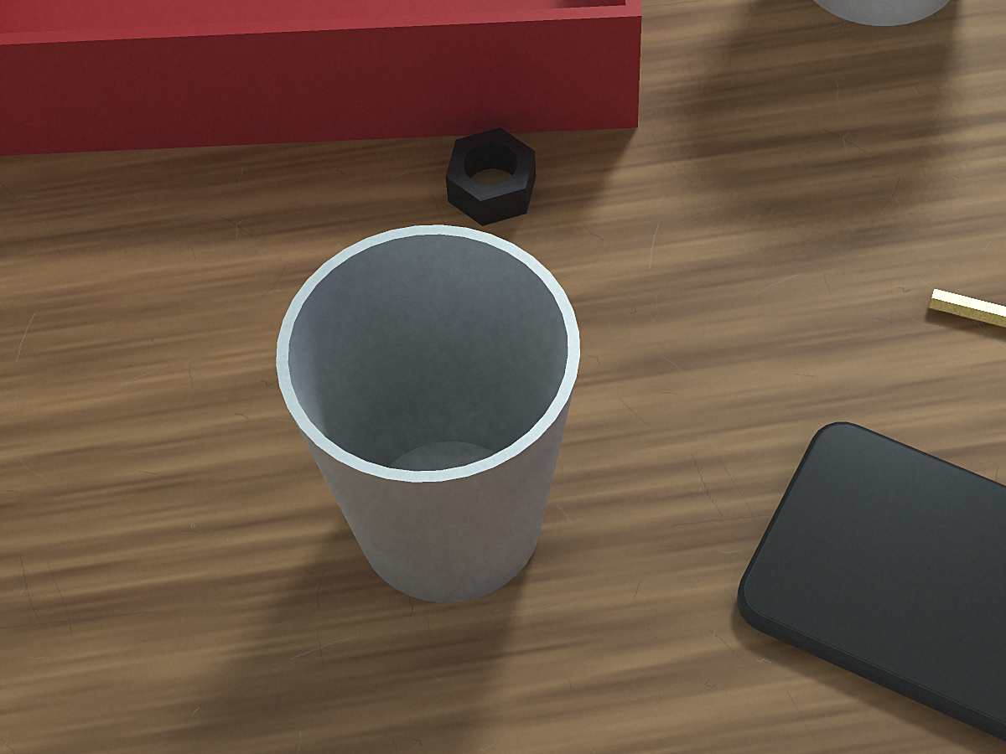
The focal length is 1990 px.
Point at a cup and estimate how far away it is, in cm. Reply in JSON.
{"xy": [433, 396], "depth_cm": 56.7}
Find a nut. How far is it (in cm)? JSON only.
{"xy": [490, 157], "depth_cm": 63.6}
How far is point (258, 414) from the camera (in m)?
0.596
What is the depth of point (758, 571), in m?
0.554
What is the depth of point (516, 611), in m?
0.559
